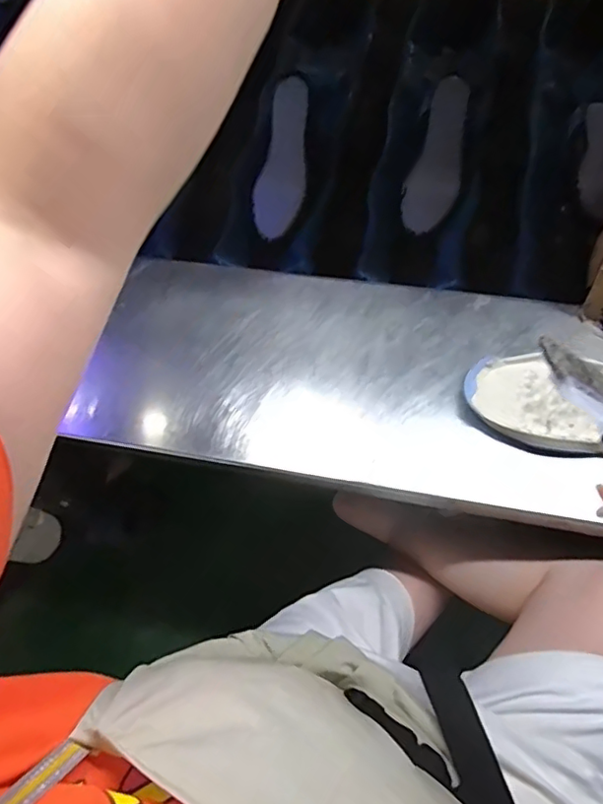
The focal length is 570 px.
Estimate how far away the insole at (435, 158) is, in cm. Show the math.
Opposite edges: (465, 83), (414, 234)
True size ~ 20.4 cm
Size in the image = sqrt((465 - 414)**2 + (234 - 83)**2) = 159 px
Depth = focal length * true size / size in the image = 570 * 20.4 / 159 = 73.1 cm
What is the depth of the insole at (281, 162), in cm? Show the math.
Opposite edges: (303, 80), (268, 241)
True size ~ 21.7 cm
Size in the image = sqrt((303 - 268)**2 + (241 - 80)**2) = 165 px
Depth = focal length * true size / size in the image = 570 * 21.7 / 165 = 75.0 cm
